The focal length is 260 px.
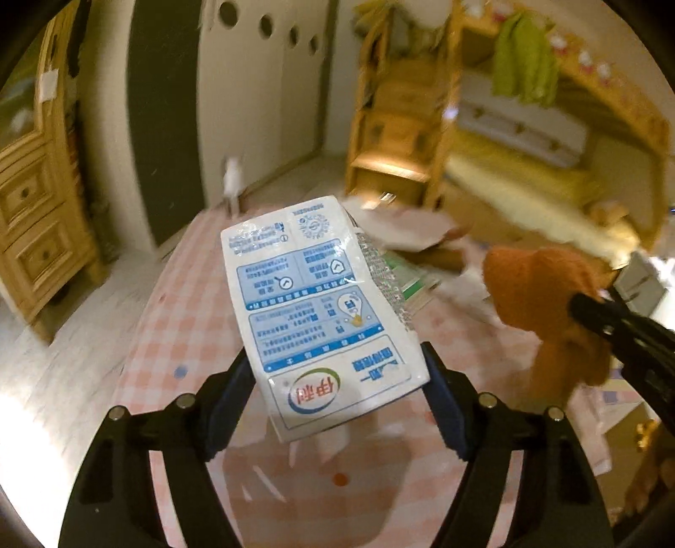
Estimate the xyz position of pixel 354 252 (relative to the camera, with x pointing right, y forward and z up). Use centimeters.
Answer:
(0.8, 12.2, 1.6)

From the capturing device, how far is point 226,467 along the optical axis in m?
0.125

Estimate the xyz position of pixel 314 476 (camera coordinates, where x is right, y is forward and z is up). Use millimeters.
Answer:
(-14, 130, -119)

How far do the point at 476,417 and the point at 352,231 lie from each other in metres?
0.099

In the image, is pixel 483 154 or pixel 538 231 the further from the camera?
pixel 483 154

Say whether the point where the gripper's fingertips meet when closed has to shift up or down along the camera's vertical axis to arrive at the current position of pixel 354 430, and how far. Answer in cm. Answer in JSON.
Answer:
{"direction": "down", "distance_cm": 6.4}

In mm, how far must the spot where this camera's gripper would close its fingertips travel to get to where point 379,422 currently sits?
75

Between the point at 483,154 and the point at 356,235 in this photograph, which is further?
the point at 483,154

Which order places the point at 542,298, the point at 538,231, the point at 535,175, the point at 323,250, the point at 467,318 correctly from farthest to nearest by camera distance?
1. the point at 535,175
2. the point at 538,231
3. the point at 467,318
4. the point at 542,298
5. the point at 323,250

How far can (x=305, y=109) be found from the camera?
1.807 meters

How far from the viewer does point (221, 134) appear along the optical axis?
41.59 inches

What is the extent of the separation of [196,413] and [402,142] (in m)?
1.683

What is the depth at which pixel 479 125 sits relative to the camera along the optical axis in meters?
1.921

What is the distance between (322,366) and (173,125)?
1139 millimetres

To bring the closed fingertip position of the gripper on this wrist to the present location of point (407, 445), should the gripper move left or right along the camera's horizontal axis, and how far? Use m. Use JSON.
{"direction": "right", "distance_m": 0.049}

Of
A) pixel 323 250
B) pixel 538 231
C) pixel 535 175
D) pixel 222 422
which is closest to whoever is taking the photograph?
pixel 222 422

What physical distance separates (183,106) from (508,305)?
3.996 feet

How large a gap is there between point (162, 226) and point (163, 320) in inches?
37.32

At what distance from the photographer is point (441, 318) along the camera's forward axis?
0.806 ft

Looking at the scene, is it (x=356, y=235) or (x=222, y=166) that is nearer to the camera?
(x=356, y=235)

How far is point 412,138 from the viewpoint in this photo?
4.493 feet

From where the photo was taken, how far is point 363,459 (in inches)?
5.53

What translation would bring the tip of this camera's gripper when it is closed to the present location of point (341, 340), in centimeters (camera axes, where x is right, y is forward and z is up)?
(0.2, -2.9, 1.3)

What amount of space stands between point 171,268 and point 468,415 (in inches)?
12.96

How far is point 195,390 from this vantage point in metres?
0.164

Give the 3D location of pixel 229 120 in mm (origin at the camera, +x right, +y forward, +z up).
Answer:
(-554, 1060, 851)

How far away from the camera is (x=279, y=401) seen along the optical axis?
0.293 ft
